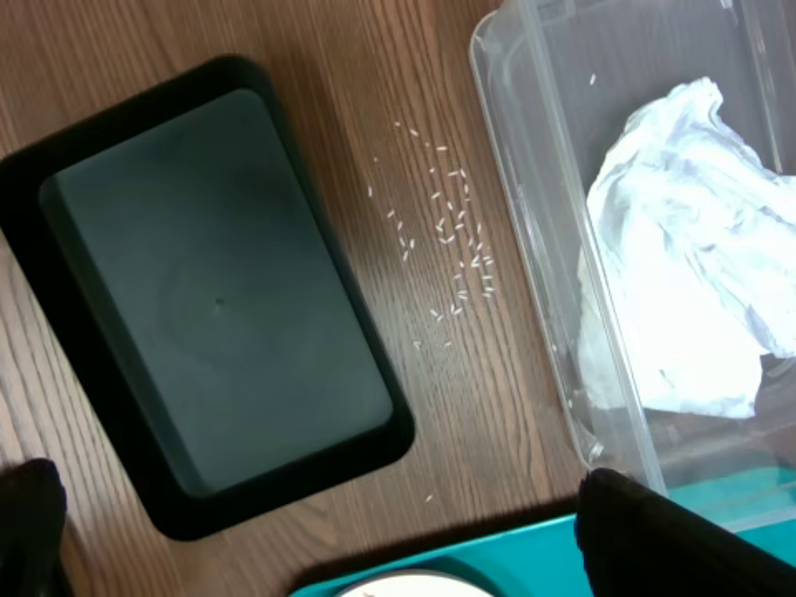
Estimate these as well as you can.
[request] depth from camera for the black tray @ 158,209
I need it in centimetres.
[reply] 36.4 centimetres
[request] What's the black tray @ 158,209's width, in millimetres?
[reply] 190 millimetres
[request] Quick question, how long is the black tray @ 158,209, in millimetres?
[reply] 285 millimetres
